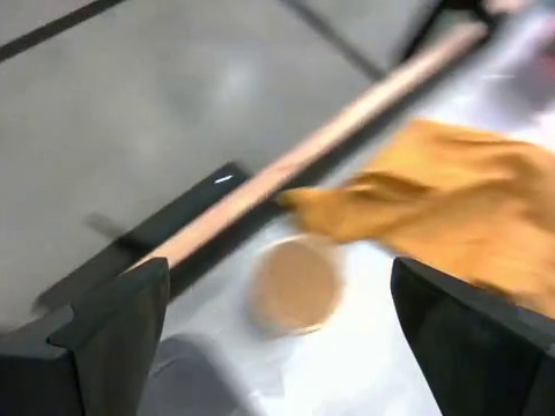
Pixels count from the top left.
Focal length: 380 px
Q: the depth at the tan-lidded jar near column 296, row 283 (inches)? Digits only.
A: 8.8
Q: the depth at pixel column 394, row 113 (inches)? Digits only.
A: 15.8
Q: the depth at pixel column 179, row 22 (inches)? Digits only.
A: 58.7
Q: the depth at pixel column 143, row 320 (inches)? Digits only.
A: 3.3
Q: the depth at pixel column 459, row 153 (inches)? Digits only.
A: 15.4
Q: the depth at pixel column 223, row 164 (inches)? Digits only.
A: 50.8
